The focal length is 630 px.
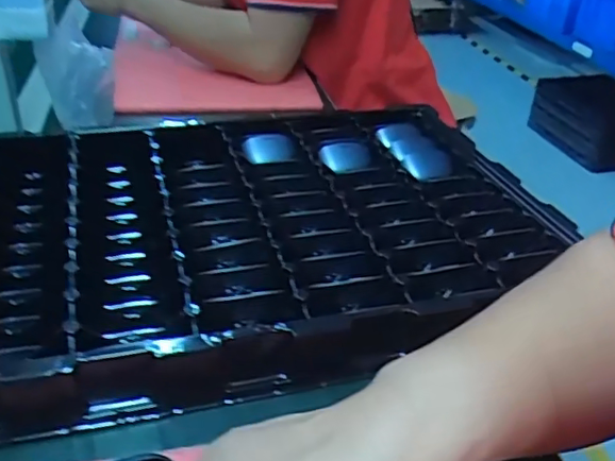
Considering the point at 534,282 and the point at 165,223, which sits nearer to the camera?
the point at 534,282

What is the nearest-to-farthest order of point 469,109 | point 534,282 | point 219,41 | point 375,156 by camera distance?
point 534,282 < point 375,156 < point 219,41 < point 469,109

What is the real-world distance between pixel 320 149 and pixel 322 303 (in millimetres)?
223

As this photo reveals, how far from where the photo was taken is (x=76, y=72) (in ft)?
2.190

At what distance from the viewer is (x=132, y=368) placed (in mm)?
351

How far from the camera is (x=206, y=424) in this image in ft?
1.216

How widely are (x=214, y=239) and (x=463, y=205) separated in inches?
8.27

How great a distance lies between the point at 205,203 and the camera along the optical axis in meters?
0.501

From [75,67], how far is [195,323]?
402mm

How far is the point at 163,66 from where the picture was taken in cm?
94.3

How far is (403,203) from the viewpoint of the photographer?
0.520 m

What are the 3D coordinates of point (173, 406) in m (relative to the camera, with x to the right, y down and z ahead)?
(-0.077, 0.102, 0.365)

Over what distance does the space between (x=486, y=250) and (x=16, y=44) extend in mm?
459

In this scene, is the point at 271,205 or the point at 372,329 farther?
the point at 271,205

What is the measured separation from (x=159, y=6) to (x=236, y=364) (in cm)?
66.9

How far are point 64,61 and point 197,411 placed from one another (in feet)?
1.422

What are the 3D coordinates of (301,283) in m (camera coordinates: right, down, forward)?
(-0.004, 0.037, 0.442)

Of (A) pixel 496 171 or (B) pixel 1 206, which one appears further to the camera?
(A) pixel 496 171

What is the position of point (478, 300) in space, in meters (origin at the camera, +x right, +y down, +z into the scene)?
(0.110, 0.045, 0.405)

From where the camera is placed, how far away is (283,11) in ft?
2.641

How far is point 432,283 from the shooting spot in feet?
1.444

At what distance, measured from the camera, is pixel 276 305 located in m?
0.407

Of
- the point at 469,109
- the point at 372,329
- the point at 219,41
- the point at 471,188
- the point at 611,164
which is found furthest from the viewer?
the point at 611,164
